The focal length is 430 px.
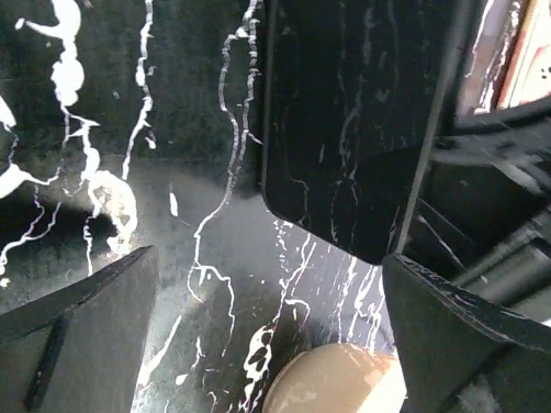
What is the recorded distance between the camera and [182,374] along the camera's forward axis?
208 millimetres

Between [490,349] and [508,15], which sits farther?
[508,15]

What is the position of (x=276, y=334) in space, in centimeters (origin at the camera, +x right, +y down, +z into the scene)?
(0.0, 8.0, 26.7)

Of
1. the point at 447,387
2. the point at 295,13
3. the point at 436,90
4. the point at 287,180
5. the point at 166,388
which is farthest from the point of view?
the point at 166,388

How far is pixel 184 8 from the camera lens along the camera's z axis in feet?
0.46

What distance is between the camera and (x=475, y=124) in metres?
0.15

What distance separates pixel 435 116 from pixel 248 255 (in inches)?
4.59

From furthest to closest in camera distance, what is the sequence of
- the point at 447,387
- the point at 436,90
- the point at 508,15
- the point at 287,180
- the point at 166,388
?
the point at 508,15 → the point at 166,388 → the point at 287,180 → the point at 436,90 → the point at 447,387

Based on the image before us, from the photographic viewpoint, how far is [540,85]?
1.619 ft

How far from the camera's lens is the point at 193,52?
148 mm

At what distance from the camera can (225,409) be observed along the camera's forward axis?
9.94 inches

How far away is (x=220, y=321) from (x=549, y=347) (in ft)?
0.55

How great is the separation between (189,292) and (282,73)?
0.10m

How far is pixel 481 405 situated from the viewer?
8.1 centimetres

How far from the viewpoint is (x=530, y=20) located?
429mm

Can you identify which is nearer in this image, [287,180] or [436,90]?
[436,90]

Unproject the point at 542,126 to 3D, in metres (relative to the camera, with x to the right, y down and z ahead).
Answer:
(0.082, -0.024, 0.129)

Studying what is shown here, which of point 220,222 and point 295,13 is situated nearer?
point 295,13

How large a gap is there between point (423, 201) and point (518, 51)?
378mm

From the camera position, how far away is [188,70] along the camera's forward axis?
0.489ft

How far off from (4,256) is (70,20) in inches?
2.73

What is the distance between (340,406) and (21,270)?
0.19 metres

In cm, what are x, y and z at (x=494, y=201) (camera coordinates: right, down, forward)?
(7.1, -0.2, 13.7)
